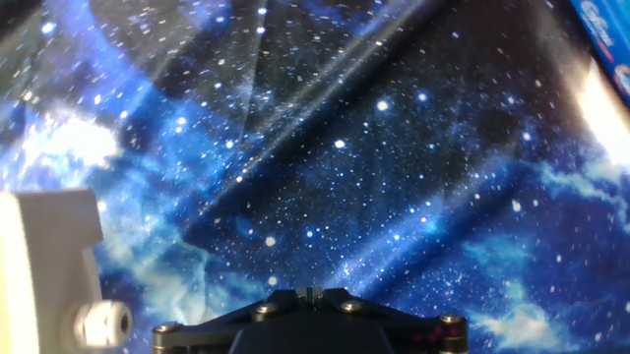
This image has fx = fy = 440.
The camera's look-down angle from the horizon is 89 degrees.
